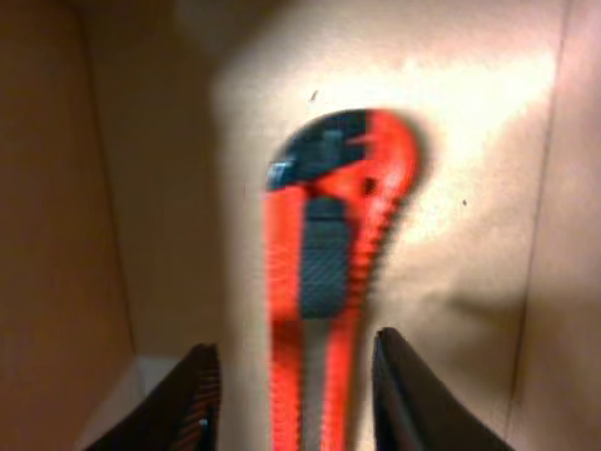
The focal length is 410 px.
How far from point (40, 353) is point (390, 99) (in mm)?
115

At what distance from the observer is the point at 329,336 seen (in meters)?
0.134

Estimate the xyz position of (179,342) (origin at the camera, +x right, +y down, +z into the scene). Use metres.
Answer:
(-0.044, 0.042, 0.145)

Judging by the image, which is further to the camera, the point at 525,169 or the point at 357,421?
the point at 357,421

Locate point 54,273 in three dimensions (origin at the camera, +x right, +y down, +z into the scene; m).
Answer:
(-0.066, 0.013, 0.105)

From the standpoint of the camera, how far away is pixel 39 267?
0.100 metres

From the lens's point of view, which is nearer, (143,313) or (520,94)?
(520,94)

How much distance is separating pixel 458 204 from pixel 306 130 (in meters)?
0.050

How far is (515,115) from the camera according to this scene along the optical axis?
11.3cm

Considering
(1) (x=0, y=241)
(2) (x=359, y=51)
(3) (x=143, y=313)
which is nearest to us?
(1) (x=0, y=241)

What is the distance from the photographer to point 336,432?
0.477 ft

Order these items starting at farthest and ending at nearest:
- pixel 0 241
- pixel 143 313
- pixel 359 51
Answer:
pixel 143 313 → pixel 359 51 → pixel 0 241

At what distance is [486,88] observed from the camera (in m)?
0.112

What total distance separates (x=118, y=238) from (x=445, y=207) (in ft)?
0.343

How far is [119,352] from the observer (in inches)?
5.27

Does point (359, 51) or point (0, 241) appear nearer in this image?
point (0, 241)

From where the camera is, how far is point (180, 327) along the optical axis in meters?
0.142

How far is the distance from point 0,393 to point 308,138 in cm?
9.8

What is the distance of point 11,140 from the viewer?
9.1cm

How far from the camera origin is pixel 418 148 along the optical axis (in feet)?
0.388

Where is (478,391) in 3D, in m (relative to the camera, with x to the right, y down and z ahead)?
(0.060, 0.056, 0.140)

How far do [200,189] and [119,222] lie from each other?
0.099 feet

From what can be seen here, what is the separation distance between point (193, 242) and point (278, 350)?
47 mm
